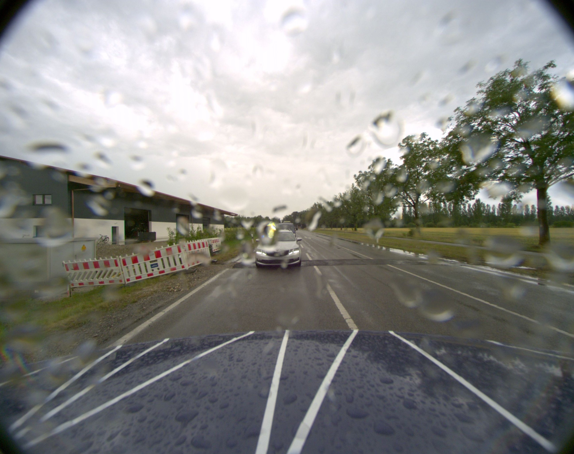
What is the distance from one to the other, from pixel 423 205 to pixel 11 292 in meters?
38.3

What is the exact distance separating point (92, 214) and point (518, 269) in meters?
37.1

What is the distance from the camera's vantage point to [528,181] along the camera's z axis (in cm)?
1148

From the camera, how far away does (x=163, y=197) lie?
3490 cm

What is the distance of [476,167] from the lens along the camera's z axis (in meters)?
16.8

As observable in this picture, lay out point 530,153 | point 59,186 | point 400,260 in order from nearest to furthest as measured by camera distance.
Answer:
point 400,260 → point 530,153 → point 59,186

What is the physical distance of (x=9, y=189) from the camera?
21.8m

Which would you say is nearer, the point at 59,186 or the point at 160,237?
the point at 59,186

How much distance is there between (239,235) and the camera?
3116cm

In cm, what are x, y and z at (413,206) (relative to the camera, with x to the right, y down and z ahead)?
(1689, -306, 2715)

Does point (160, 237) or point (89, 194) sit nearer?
point (89, 194)

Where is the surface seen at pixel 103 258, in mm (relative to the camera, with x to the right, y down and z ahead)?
(-11887, 1865, 12962)

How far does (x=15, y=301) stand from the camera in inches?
299

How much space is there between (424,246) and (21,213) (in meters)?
40.5

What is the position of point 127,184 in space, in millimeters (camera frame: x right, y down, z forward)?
(-18719, -5242, 23517)

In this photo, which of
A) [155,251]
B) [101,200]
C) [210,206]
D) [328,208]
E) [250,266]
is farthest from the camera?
[328,208]

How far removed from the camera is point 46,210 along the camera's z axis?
2183cm

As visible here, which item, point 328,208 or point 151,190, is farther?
point 328,208

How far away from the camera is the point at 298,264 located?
7.53 m

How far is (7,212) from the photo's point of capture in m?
21.8

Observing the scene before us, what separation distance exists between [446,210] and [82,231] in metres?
45.3

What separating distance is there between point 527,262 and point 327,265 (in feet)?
30.2

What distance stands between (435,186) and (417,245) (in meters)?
4.95
